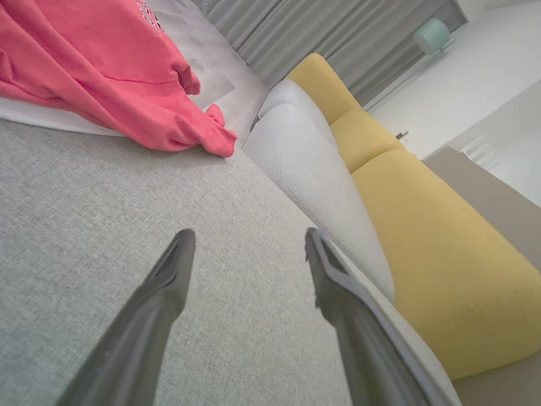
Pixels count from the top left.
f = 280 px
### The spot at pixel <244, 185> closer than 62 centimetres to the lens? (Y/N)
Y

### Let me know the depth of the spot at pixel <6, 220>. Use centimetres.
12.7 centimetres

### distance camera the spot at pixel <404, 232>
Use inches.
42.1 inches

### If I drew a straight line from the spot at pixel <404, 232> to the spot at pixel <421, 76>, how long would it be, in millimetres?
2638 millimetres

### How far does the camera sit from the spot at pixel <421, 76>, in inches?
118.6 inches

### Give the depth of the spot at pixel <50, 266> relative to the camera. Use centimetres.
13.1 centimetres

